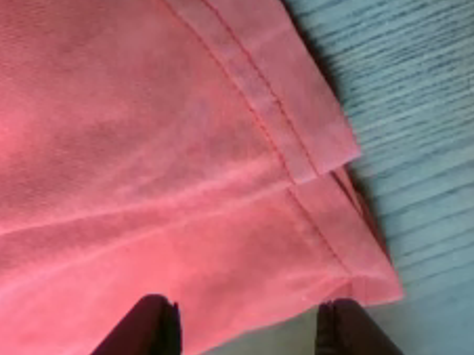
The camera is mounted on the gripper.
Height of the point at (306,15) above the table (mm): 0
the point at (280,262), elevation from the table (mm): 16
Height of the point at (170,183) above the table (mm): 17
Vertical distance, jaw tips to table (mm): 79
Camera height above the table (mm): 126
